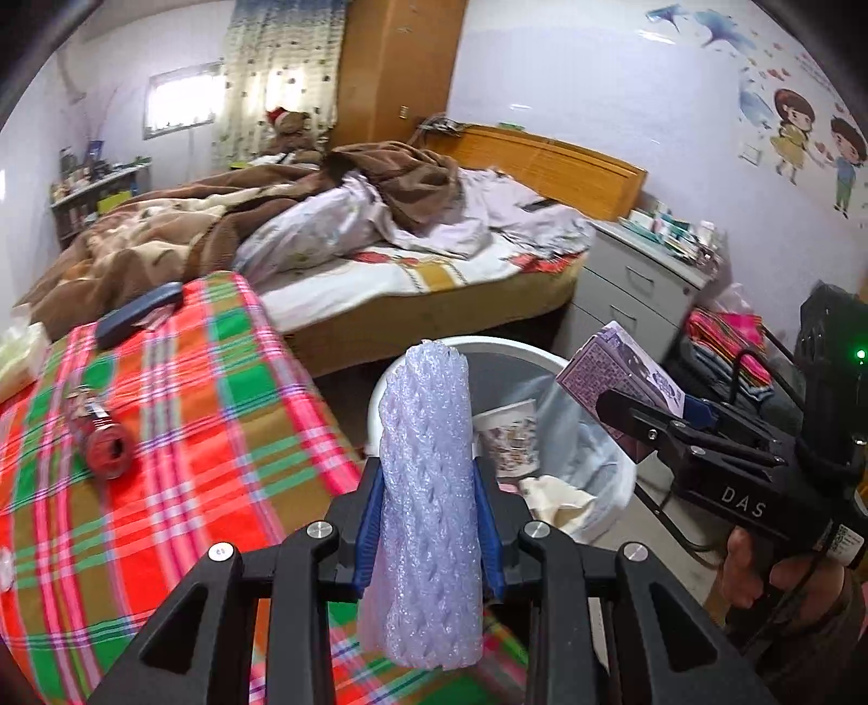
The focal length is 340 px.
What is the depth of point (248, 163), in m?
1.672
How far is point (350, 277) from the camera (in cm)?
66.9
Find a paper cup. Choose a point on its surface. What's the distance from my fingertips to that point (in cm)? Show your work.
Where the fingertips would meet: pixel (430, 468), depth ≈ 13.1 cm
Paper cup: pixel (510, 440), depth ≈ 34.3 cm
Ahead = object depth − fingertip depth = 34.3 − 13.1 = 21.2 cm
Right of the fingertips ≈ 8.5 cm
Down from the fingertips ≈ 2.7 cm
Total distance = √(ahead² + right² + down²) = √(21.2² + 8.5² + 2.7²) = 23.0 cm
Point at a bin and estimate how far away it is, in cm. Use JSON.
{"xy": [489, 347], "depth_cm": 35.7}
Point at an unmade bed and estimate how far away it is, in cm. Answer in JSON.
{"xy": [380, 250], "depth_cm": 82.0}
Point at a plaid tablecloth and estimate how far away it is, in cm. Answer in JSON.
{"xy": [216, 412], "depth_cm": 23.9}
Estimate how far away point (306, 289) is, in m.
0.618
